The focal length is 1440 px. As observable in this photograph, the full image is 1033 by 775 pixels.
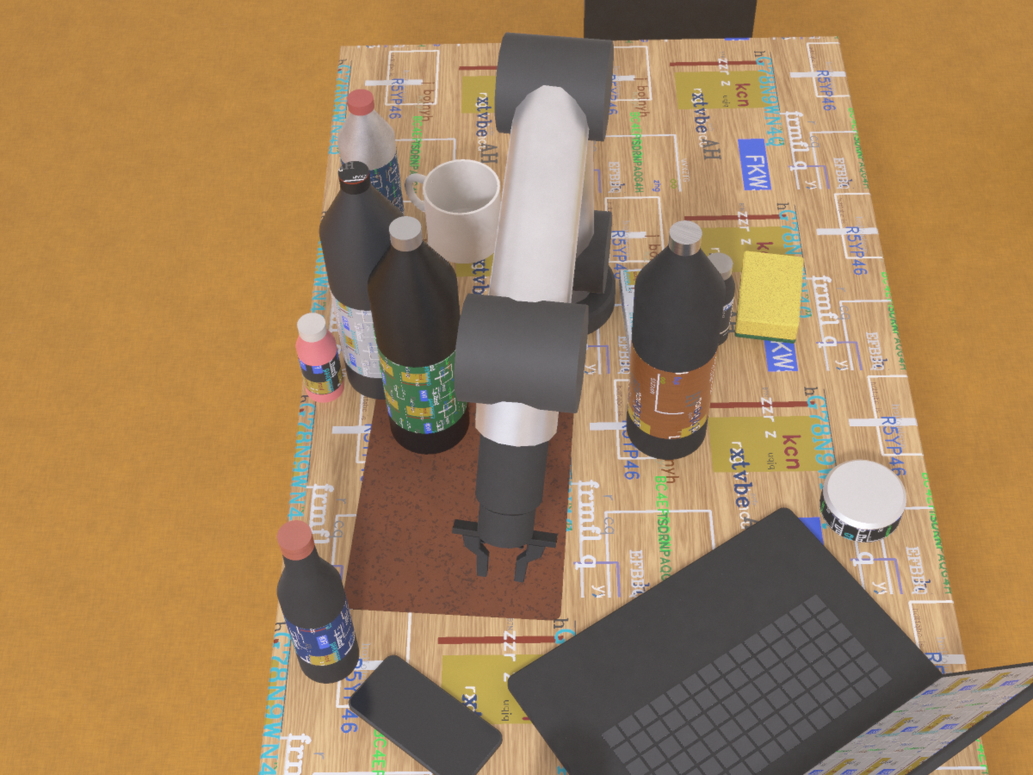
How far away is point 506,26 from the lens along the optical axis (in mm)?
3015

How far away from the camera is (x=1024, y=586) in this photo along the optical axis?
2195mm

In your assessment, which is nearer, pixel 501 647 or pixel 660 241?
pixel 501 647

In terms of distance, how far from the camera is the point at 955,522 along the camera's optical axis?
226.7 cm

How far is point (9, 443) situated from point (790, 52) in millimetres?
1415

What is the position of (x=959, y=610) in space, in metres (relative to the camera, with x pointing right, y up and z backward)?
(0.670, -0.338, -2.173)

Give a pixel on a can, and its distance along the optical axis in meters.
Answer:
[862, 500], 1.471 meters

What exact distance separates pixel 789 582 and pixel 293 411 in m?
1.193

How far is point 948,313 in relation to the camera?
2521mm

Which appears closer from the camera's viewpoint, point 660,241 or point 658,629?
point 658,629

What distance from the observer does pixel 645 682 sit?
138.2 centimetres

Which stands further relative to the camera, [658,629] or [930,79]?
[930,79]

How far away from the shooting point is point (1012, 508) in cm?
227.9

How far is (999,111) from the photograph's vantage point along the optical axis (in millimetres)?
2823

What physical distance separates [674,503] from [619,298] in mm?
288

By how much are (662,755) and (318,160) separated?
1.731m

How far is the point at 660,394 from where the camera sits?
1.459 m

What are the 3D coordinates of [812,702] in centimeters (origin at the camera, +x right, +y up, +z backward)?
(28.1, -29.9, -136.4)

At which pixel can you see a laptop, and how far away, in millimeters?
(758, 675), 1383 millimeters
